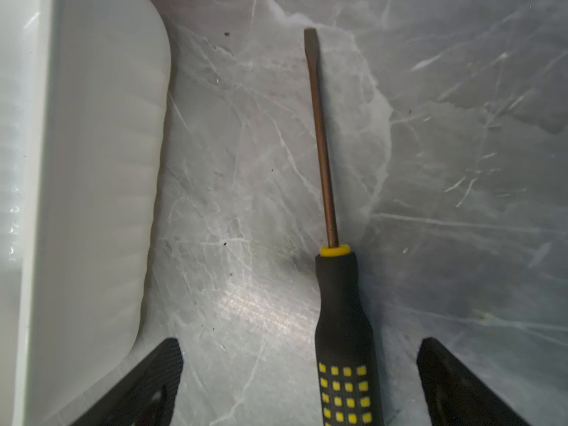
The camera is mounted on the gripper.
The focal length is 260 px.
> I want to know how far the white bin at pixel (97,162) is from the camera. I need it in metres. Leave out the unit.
0.119
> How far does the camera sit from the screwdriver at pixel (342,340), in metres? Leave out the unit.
0.104
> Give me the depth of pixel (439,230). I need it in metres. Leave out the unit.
0.105
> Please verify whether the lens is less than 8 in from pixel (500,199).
Yes.
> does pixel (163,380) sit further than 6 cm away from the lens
Yes.
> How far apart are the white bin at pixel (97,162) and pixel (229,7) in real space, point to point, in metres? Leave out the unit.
0.099
